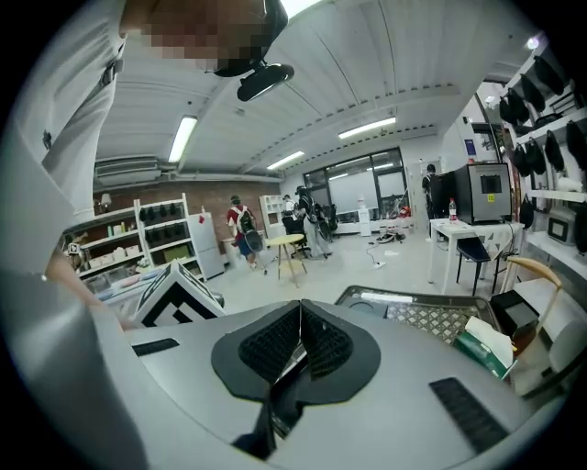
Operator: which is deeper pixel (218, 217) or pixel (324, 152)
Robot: Pixel (324, 152)
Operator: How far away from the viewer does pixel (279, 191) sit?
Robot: 5.42m
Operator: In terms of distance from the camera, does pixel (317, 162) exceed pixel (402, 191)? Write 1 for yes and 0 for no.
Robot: 1
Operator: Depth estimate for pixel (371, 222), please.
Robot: 3.98m
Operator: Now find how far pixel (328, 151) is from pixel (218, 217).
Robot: 3.96m
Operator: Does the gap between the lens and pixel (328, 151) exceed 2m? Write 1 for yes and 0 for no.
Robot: 1
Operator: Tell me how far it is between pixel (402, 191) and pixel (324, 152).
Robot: 2.70m
